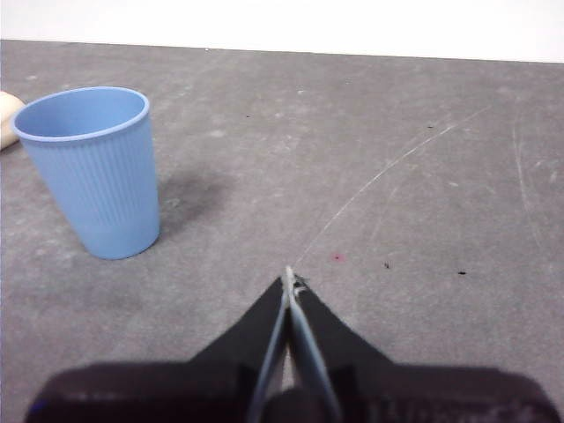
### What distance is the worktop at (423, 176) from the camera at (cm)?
38.2 cm

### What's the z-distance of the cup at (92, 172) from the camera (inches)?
9.5 in

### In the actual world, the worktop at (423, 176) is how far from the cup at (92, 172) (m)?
0.285 m

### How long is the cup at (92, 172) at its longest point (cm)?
11.8 cm

